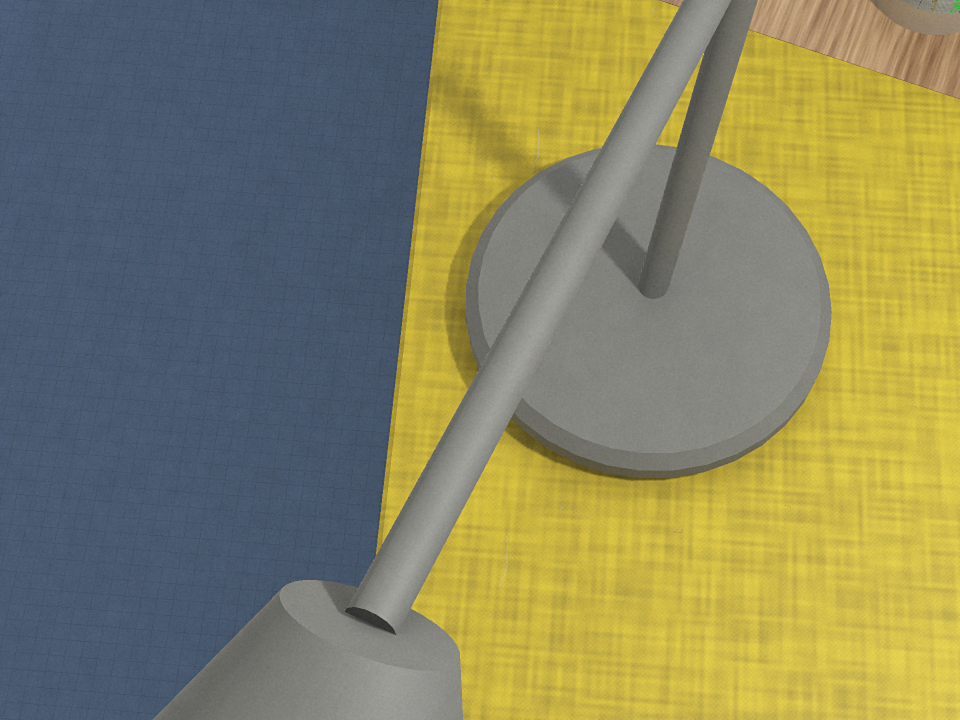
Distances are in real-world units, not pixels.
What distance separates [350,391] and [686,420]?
2.601 ft

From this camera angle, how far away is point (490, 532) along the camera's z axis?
1.908 ft

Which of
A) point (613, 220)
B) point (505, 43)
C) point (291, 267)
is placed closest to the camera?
point (613, 220)

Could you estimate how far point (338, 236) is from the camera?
141.4 centimetres

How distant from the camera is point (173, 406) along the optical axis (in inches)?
52.98

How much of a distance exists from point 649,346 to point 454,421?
0.833ft

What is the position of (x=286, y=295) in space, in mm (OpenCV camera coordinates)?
(-172, -57, 1389)

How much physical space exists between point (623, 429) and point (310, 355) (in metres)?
0.812

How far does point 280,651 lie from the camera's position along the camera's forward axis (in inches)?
12.20

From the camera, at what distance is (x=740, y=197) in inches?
24.40

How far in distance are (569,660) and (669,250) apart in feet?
0.509

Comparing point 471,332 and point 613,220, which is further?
point 471,332

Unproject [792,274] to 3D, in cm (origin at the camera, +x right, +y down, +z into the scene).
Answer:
(12.1, -3.3, 60.5)

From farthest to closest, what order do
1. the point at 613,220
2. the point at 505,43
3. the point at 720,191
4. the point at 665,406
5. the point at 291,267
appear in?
the point at 291,267 > the point at 505,43 > the point at 720,191 > the point at 665,406 > the point at 613,220

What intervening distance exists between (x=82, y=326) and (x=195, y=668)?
329 millimetres

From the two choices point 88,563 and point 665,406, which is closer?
point 665,406

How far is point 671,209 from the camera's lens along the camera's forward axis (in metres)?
0.567

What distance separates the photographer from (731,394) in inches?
23.01

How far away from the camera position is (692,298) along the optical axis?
1.973 feet

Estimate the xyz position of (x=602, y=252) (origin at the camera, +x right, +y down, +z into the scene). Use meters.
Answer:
(0.048, -0.042, 0.610)

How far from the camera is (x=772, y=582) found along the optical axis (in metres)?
0.573

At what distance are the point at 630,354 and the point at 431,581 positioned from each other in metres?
0.114
